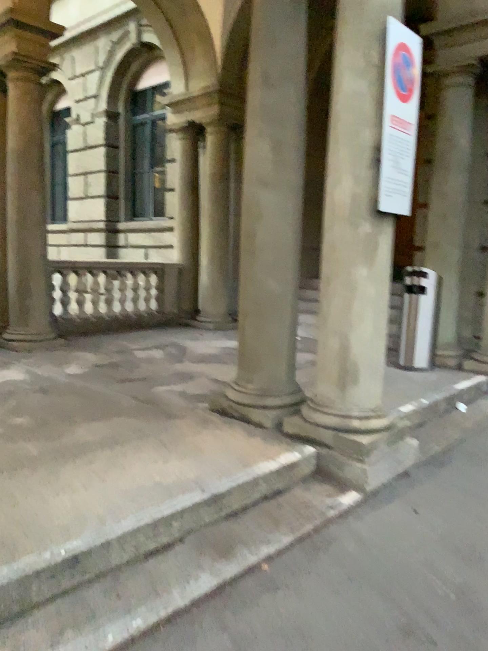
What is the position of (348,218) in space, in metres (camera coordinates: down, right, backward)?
(-0.57, 0.61, -3.11)

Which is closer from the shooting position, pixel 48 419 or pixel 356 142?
pixel 356 142

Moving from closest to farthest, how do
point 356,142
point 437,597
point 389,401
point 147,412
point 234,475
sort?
point 437,597
point 234,475
point 356,142
point 147,412
point 389,401

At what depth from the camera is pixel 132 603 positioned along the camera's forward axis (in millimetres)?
1982

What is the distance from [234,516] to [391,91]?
2.40 m

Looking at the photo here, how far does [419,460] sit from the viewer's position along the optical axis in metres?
3.41

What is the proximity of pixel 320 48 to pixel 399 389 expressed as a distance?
2838 millimetres

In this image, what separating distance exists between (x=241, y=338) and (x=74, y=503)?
5.35ft

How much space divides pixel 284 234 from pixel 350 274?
2.03 ft

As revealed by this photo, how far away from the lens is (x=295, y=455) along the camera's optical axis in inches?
123

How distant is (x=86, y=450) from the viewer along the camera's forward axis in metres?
3.02

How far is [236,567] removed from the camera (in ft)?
7.37

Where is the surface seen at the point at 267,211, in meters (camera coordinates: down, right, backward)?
(-0.70, 0.16, -3.52)

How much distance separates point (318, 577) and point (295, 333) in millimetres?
1713

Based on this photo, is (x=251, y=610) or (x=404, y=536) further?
(x=404, y=536)

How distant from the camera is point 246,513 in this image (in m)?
2.67

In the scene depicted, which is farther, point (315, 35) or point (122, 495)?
point (315, 35)

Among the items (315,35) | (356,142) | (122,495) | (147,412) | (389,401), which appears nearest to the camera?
(122,495)

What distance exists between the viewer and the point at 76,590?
6.59 ft

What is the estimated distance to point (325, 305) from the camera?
3.19m

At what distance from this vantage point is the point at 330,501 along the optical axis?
2854 millimetres

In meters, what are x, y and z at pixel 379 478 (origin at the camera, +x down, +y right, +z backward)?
(0.90, 0.76, -3.03)

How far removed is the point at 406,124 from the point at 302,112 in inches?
28.1
